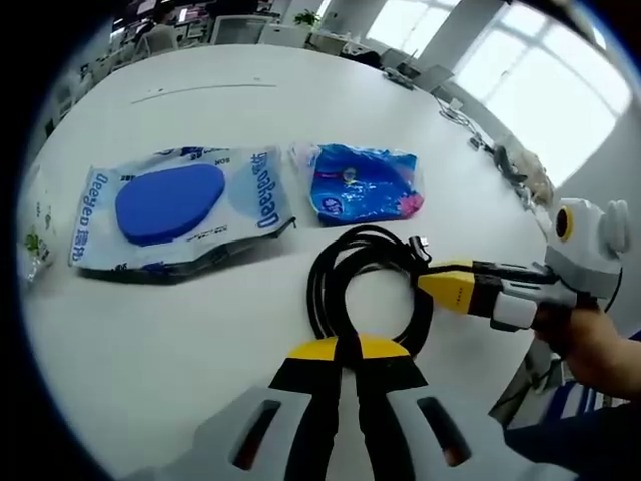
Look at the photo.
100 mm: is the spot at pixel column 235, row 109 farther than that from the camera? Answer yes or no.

yes

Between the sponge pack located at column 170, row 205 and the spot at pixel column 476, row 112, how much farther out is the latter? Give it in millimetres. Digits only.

1445

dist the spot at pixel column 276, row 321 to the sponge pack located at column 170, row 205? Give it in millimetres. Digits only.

118

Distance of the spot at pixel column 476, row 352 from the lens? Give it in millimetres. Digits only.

173

